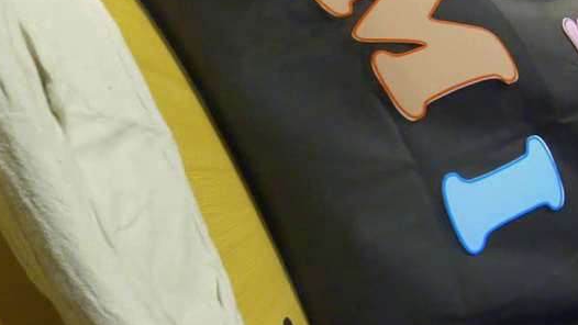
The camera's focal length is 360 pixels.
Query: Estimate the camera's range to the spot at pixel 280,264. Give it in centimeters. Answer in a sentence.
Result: Looking through the camera, the spot at pixel 280,264 is about 68.2 centimeters away.
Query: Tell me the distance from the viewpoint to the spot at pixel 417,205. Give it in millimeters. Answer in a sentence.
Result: The spot at pixel 417,205 sits 640 millimeters from the camera.
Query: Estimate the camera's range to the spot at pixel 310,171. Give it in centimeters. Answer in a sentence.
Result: Seen from the camera, the spot at pixel 310,171 lies at a depth of 67.9 centimeters.
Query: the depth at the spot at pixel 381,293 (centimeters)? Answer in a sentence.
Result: The spot at pixel 381,293 has a depth from the camera of 64.7 centimeters.
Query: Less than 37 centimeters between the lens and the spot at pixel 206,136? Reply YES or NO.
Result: NO
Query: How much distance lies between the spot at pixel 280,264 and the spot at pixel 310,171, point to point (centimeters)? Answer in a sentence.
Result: The distance of the spot at pixel 280,264 from the spot at pixel 310,171 is about 21.5 centimeters.
